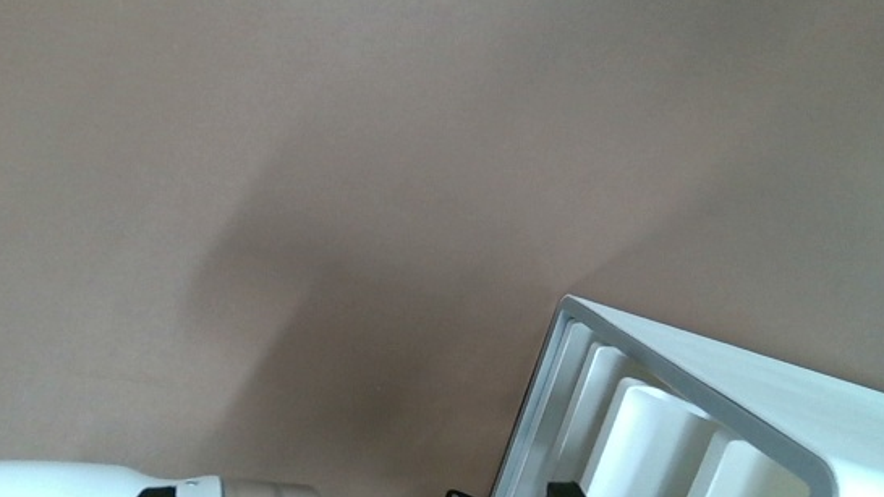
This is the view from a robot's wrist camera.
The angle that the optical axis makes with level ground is 78°.
